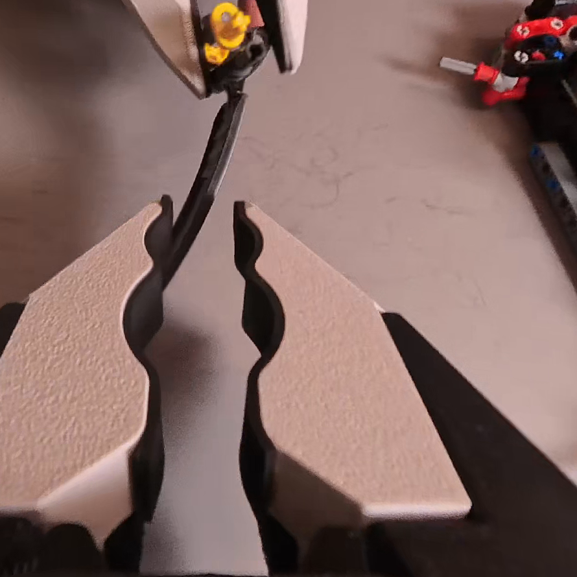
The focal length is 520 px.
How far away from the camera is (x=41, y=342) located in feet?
0.269

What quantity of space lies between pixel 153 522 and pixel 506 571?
116 millimetres

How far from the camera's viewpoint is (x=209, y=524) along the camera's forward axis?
0.513 ft

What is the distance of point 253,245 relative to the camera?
0.118 metres

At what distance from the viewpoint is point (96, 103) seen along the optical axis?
0.206 m

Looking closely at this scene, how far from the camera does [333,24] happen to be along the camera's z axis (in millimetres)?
247

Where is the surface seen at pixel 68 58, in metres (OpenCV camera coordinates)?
(-0.098, -0.102, 0.212)

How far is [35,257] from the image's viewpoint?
0.176 m

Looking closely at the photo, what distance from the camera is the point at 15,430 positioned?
6.8cm

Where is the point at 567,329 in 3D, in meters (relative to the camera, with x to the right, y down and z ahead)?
(0.096, 0.013, 0.205)

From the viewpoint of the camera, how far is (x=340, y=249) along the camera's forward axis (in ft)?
0.656

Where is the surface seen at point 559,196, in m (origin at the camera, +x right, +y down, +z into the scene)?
(0.101, -0.037, 0.218)

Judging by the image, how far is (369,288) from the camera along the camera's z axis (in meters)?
0.196
